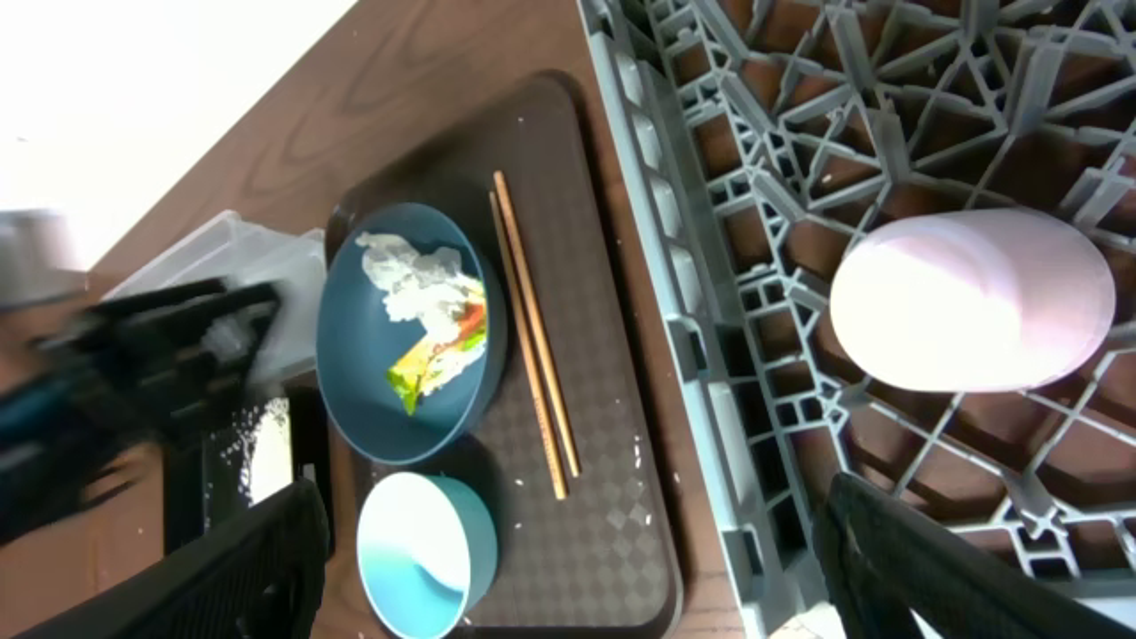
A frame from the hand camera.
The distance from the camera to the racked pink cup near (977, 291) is 17 cm.
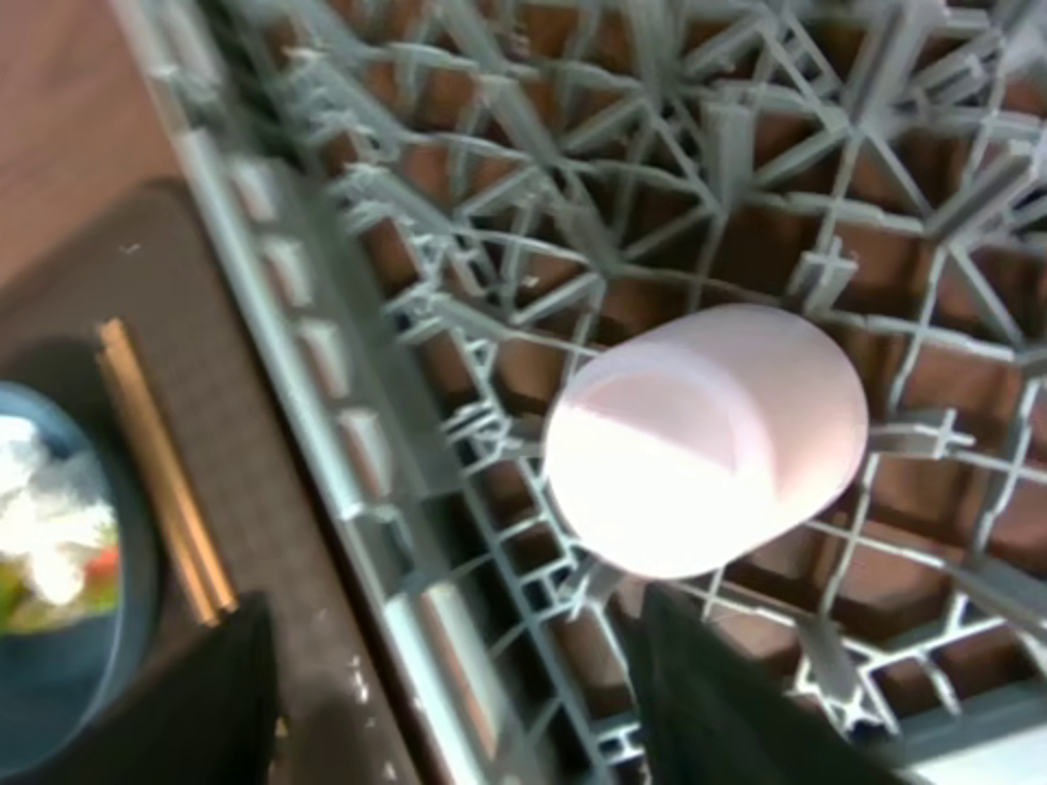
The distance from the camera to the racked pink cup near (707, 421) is 16 cm.
